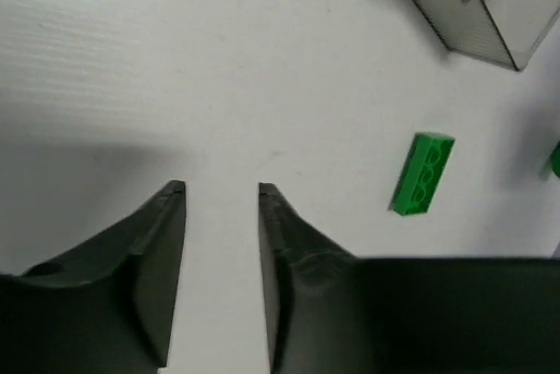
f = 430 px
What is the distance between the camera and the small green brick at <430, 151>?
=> 31.3 centimeters
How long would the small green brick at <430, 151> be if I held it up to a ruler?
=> 6.6 centimeters
